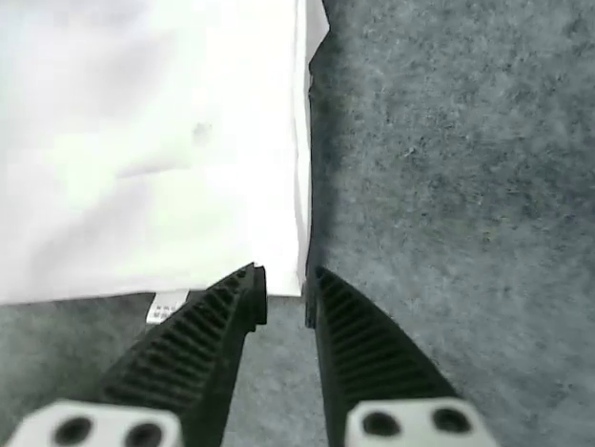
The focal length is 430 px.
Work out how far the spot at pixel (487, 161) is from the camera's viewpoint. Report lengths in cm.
17.3 centimeters
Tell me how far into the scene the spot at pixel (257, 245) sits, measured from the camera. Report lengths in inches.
7.5 inches
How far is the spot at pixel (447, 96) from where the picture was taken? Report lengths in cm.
17.0 centimeters
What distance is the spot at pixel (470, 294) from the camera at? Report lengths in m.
0.186 meters
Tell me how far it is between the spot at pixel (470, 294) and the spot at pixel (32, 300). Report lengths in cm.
20.4 centimeters
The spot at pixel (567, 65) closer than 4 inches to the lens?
No
